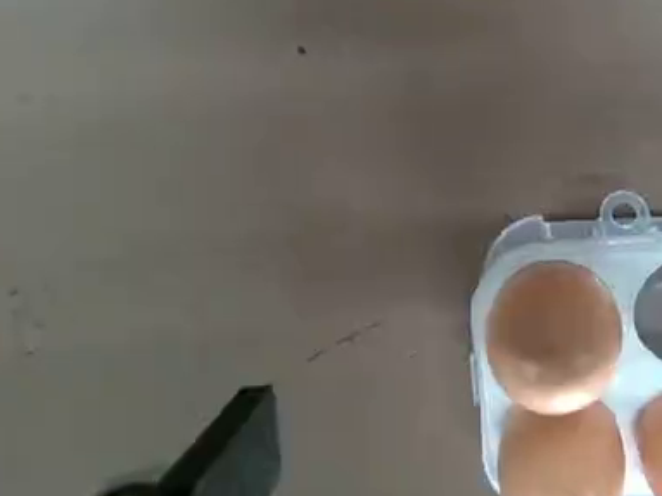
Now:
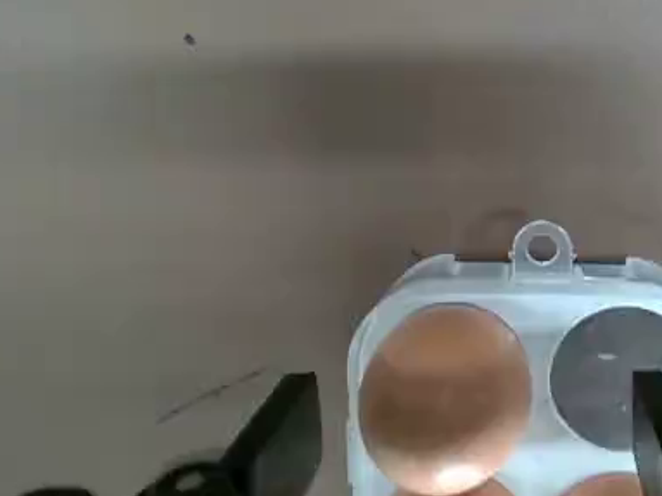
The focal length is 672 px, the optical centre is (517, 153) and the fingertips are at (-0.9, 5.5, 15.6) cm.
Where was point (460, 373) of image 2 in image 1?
[562, 318]
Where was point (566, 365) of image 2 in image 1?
[645, 303]
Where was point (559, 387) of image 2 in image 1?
[640, 320]
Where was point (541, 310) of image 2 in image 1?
[625, 262]
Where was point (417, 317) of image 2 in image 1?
[522, 274]
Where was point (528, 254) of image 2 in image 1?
[612, 220]
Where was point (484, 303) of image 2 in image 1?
[577, 259]
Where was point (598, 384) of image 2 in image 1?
out of view
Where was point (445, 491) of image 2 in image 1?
[559, 411]
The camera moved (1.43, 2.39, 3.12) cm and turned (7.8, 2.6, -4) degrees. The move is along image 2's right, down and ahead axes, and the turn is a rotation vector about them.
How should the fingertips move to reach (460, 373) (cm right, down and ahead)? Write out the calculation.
Same point in image 1: (562, 318)
Lens distortion: small
Corrected for the turn = (562, 318) rotated by (-7.8, -2.6, 4) degrees = (517, 420)
Shift in x = 517 − 460 = 57 px
Pixels from centre = 517 − 517 = 0 px
Depth = (focal length × move right − pixels from centre × move ahead) / shift = (672 × 1.43 − 0 × 3.12) / 57 = (960.96 − 0) / 57 = 960.96 / 57 = 16.9 cm
Right of the camera = (x − centre x) × depth / focal length = (460 − 517) × 16.9 / 672 = -1.4 cm
Down from the camera = (y − centre y) × depth / focal length = (373 − 153) × 16.9 / 672 = 5.5 cm
Offset = (right, down, depth) − fingertips = (-1.4, 5.5, 16.9) − (-0.9, 5.5, 15.6) = (-0.5, 0.0, 1.3) cm
Between the fingers? maybe
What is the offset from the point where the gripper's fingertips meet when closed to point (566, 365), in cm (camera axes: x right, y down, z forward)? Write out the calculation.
Same point in image 1: (645, 303)
Lens distortion: small
Corrected for the turn = (645, 303) rotated by (-7.8, -2.6, 4) degrees = (604, 409)
Shift in y = 409 − 365 = 44 px
Pixels from centre = 409 − 153 = 256 px
Depth = (focal length × move down − pixels from centre × move ahead) / shift = (672 × 2.39 − 256 × 3.12) / 44 = (1606.08 − 798.72) / 44 = 807.36 / 44 = 18.3 cm
Right of the camera = (x − centre x) × depth / focal length = (566 − 517) × 18.3 / 672 = 1.3 cm
Down from the camera = (y − centre y) × depth / focal length = (365 − 153) × 18.3 / 672 = 5.8 cm
Offset = (right, down, depth) − fingertips = (1.3, 5.8, 18.3) − (-0.9, 5.5, 15.6) = (2.2, 0.3, 2.7) cm
Between the fingers? no
